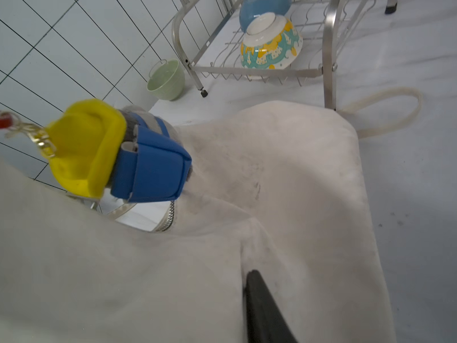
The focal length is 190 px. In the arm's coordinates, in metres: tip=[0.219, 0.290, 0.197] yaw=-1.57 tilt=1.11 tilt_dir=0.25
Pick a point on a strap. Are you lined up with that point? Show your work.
Strap: pixel (389, 93)
Where the gripper would land if lowered straight down: (290, 298)
Error right in the image ≈ 0.185 m
Error up in the image ≈ 0.235 m
Image right, in the arm's axes = (cos(yaw), sin(yaw)) = (cos(-1.57), sin(-1.57)) = (0.001, -1.000)
Image up, in the arm's axes = (-sin(yaw), cos(yaw)) = (1.000, 0.001)
Move = error right × image right + error up × image up = 0.185 × (0.001, -1.000) + 0.235 × (1.000, 0.001) = (0.235, -0.185) m
New position = tip + move = (0.219, 0.290) + (0.235, -0.185) = (0.454, 0.105) m
Length of the move = √(0.235² + (-0.185)²) = 0.299 m
Lined up (within 0.02 m)? 0.299 ≥ 0.02, so no
